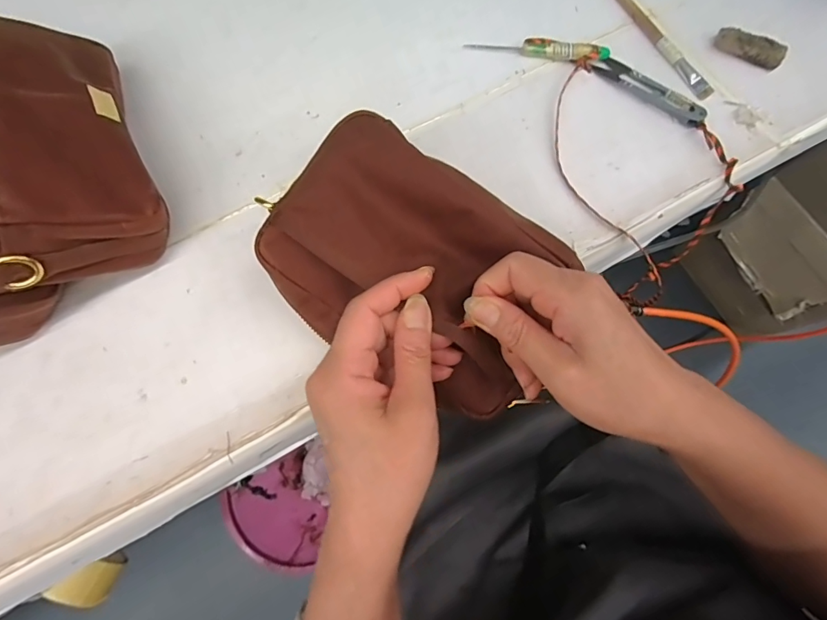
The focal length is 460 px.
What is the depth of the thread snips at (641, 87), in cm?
36.7
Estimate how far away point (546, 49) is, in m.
0.37
